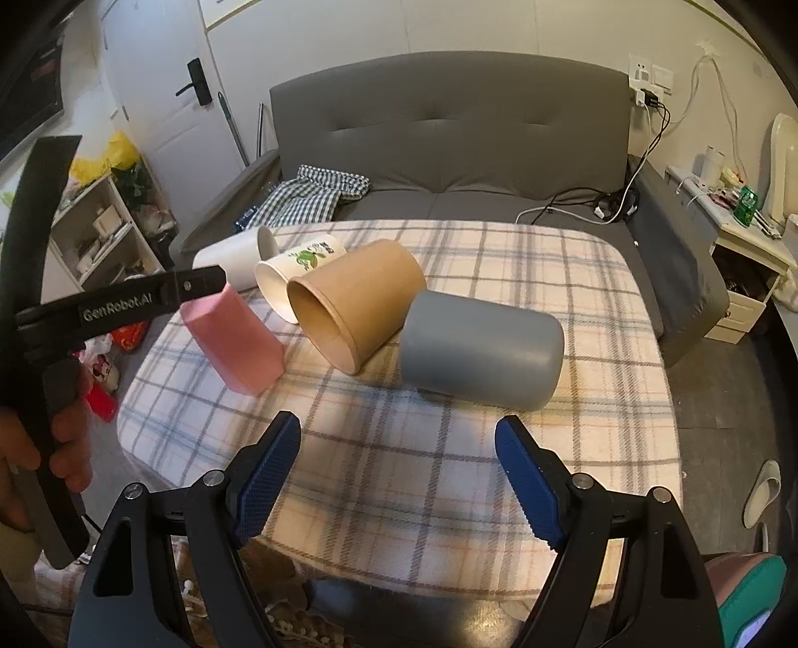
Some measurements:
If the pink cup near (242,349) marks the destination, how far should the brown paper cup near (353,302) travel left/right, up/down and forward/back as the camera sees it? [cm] left 9.3 cm; down 3.3 cm; forward 1.8 cm
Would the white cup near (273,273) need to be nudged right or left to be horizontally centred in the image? right
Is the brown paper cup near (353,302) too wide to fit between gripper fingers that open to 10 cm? no
